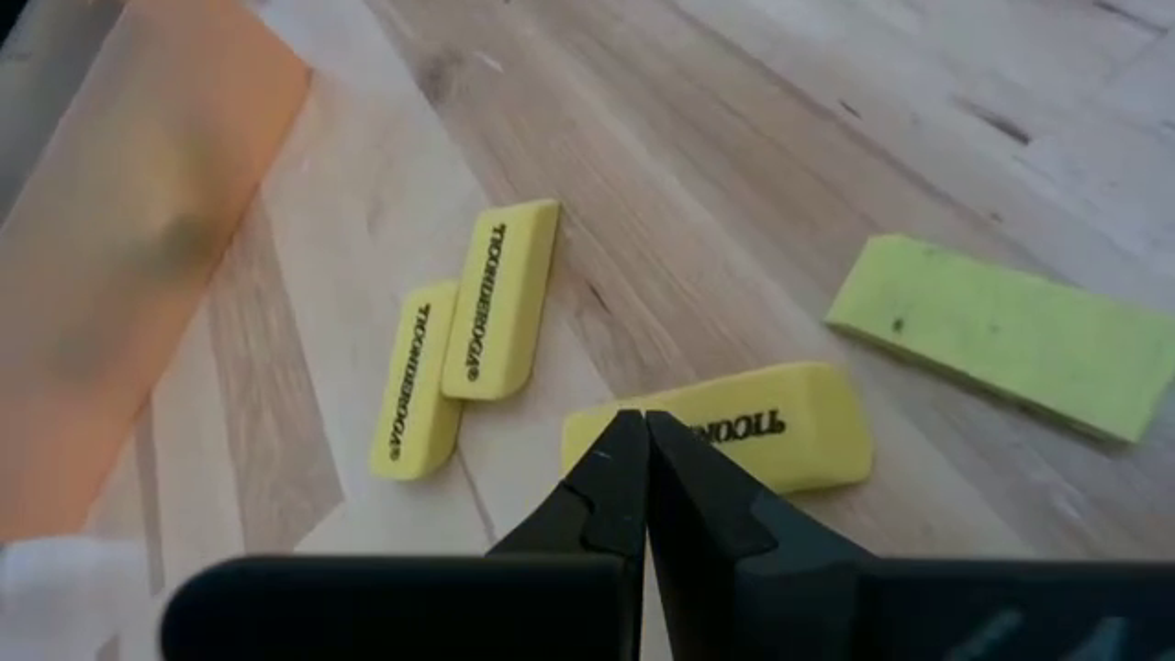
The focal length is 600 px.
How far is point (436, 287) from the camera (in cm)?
17.3
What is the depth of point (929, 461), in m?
0.10
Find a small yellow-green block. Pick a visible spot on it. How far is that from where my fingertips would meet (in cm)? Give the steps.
Where the fingertips would meet: at (645, 434), depth ≈ 10.9 cm
Small yellow-green block: at (1062, 347), depth ≈ 9.4 cm
Ahead = object depth - fingertip depth = 9.4 - 10.9 = -1.5 cm
Right of the fingertips ≈ 6.5 cm
Down from the fingertips ≈ -1.6 cm
Straight-line distance = √(ahead² + right² + down²) = √((-1.5)² + 6.5² + (-1.6)²) = 6.9 cm
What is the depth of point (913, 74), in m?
0.13
